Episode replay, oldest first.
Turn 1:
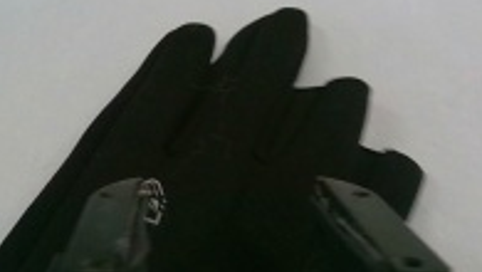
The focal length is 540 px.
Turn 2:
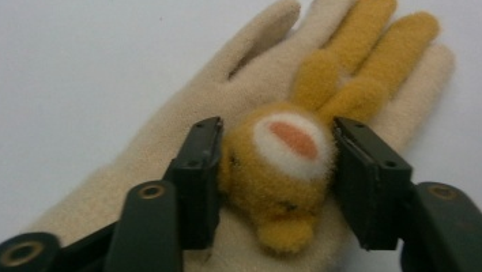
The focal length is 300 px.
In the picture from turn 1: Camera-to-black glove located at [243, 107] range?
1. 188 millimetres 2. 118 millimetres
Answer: 1.
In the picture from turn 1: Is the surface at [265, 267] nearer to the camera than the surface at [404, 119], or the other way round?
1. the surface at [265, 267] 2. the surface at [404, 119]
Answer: 1.
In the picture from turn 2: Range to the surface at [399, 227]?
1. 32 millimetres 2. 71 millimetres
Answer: 2.
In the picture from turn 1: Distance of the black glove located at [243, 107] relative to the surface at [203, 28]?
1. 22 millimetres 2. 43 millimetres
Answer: 2.
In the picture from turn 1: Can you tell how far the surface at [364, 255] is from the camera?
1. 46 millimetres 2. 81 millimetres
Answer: 2.
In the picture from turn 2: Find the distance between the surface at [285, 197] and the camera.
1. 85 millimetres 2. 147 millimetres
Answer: 1.
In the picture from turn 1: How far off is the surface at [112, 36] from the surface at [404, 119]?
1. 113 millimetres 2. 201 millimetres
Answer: 1.
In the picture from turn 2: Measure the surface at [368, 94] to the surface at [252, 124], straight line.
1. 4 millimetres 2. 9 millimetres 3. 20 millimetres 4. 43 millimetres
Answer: 4.
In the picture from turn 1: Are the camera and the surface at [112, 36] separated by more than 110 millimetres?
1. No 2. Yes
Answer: 2.
